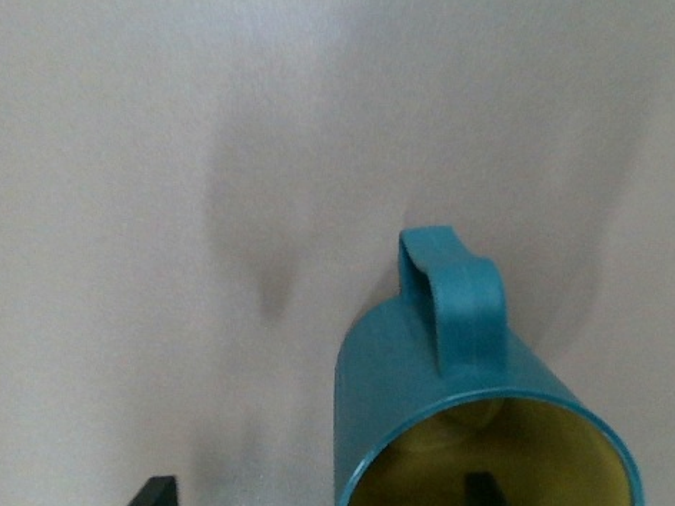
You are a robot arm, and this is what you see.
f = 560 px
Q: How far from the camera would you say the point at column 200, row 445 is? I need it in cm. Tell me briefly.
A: I'd estimate 22.5cm.
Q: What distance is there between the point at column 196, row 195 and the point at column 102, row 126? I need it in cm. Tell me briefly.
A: That's roughly 3.9cm.
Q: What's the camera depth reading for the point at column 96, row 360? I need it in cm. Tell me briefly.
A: Its depth is about 21.6cm.
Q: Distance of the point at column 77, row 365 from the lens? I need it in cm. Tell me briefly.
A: It's 21.7cm away.
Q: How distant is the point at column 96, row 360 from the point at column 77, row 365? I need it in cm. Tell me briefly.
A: I get 0.8cm.
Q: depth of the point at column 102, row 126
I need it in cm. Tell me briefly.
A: 19.6cm, roughly.
